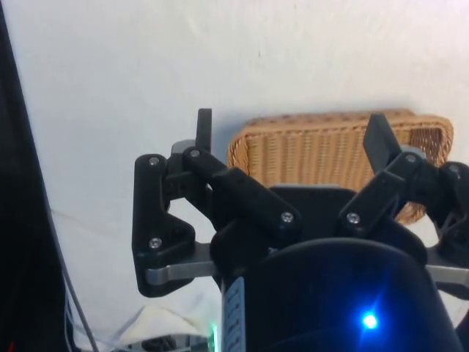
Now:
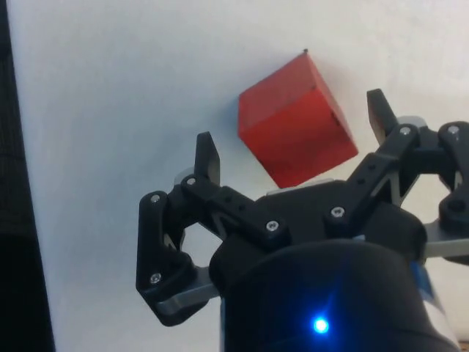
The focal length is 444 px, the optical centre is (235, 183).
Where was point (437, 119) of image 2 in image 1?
out of view
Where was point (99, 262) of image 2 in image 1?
[56, 69]
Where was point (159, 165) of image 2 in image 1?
out of view
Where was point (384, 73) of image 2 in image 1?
out of view
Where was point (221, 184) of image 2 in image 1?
out of view
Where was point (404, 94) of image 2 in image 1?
out of view
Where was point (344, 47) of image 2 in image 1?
out of view
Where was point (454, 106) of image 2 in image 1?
out of view
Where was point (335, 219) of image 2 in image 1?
moved
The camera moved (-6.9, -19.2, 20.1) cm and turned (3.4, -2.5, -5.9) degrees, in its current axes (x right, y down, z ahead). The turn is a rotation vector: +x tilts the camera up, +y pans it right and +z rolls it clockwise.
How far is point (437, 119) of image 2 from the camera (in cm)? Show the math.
In image 1: out of view, so can't triangulate
Estimated depth ≈ 28.4 cm
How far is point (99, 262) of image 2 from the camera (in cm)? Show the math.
In image 1: (56, 69)
Lens distortion: small
Corrected for the turn = (56, 69) rotated by (-3.4, 2.5, 5.9) degrees = (91, 82)
Shift in y = 82 − 262 = -180 px
Pixels from centre = 82 − 183 = -101 px
Depth = (focal length × move down − pixels from centre × move ahead) ÷ shift = (444 × (-19.2) − (-101) × 20.1) ÷ (-180) = (-8524.8 − (-2030.1)) ÷ (-180) = -6494.7 ÷ (-180) = 36.1 cm
